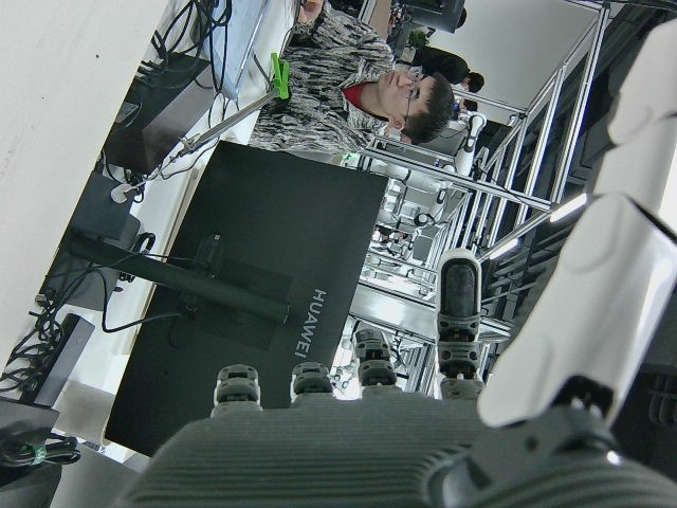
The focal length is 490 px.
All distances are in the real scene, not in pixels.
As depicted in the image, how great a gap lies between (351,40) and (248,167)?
99.7 centimetres

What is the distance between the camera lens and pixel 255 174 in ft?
2.65

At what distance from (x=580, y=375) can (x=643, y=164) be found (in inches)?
1.54

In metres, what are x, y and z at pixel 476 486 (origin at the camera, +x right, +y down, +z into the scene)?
(0.023, 0.038, 0.081)

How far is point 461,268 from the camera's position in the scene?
19.8 cm

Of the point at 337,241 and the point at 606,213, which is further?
the point at 337,241

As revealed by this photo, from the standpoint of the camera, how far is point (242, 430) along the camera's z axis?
0.10m

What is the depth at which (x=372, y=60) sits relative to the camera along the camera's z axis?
5.335ft

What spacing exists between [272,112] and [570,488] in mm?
1647

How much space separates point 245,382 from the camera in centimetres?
18.5

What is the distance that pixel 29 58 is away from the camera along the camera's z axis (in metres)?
0.45

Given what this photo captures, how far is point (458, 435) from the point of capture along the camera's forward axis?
97 mm

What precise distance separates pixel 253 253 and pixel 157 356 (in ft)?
0.70

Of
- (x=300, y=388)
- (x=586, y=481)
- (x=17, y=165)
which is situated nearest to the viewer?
(x=586, y=481)

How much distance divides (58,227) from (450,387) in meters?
0.52

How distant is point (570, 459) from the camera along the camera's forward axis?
72 mm

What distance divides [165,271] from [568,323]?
0.66 m

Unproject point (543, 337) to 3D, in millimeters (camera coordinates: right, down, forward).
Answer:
(34, 13, 83)

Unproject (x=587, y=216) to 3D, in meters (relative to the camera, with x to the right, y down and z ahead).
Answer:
(0.044, -0.007, 0.087)

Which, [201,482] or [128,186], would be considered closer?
[201,482]

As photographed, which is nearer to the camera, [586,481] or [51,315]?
[586,481]

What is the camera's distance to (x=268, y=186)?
79.9 cm

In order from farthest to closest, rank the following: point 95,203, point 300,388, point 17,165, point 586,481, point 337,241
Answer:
point 337,241
point 95,203
point 17,165
point 300,388
point 586,481
